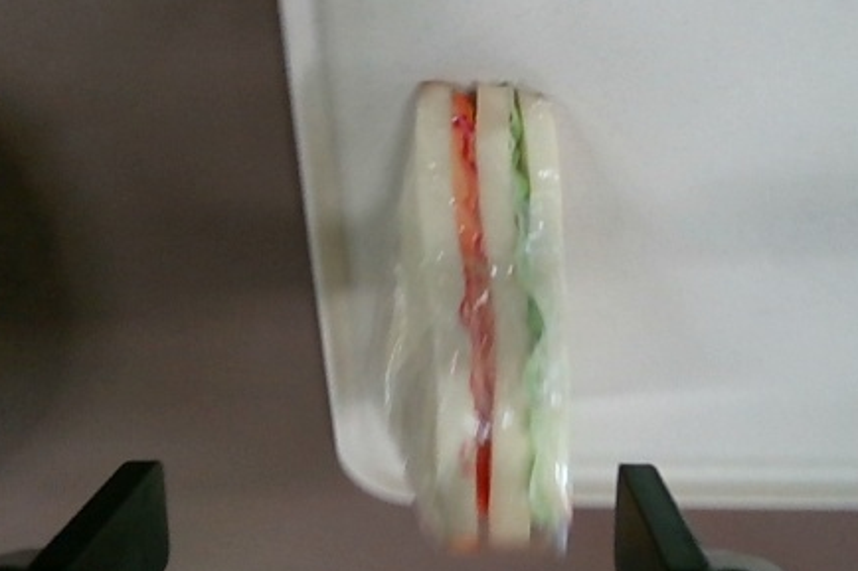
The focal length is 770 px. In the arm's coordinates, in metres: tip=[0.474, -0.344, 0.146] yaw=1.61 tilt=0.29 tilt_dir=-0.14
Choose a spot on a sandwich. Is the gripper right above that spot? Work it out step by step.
Sandwich: pixel (487, 334)
Where the gripper would land: (429, 263)
Offset right in the image ≈ 0.019 m
Offset up in the image ≈ -0.018 m
Image right, in the arm's axes = (cos(yaw), sin(yaw)) = (cos(1.61), sin(1.61)) = (-0.039, 0.999)
Image up, in the arm's axes = (-sin(yaw), cos(yaw)) = (-0.999, -0.039)
Move = offset right × image right + offset up × image up = 0.019 × (-0.039, 0.999) + (-0.018) × (-0.999, -0.039) = (0.017, 0.020) m
New position = tip + move = (0.474, -0.344) + (0.017, 0.020) = (0.491, -0.324) m
Length of the move = √(0.017² + 0.020²) = 0.026 m
Lined up (within 0.02 m)? 0.026 ≥ 0.02, so no
